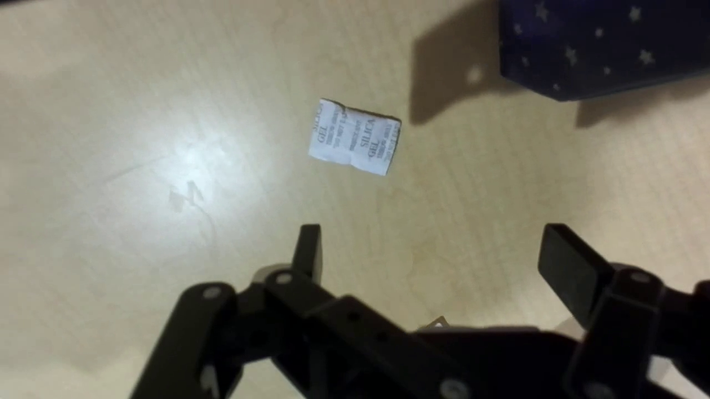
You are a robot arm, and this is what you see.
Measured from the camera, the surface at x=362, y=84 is 23.2 cm away.
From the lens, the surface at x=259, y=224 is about 26.9 cm away.
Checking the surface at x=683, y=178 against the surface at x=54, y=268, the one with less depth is the surface at x=683, y=178.
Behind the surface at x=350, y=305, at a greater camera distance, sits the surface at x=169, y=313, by 20.5 cm.
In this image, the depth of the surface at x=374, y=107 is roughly 23.7 cm.
